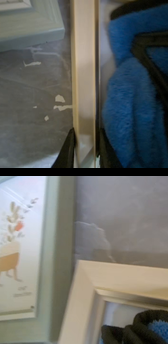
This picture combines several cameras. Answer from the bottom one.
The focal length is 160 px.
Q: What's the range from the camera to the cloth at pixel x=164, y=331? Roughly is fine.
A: Around 3 inches.
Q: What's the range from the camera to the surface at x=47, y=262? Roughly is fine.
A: Around 6 inches.
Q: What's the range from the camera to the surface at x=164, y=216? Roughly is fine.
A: Around 5 inches.
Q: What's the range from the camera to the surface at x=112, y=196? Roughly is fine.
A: Around 6 inches.
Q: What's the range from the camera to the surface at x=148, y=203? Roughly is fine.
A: Around 5 inches.
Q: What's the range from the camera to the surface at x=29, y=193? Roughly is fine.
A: Around 8 inches.
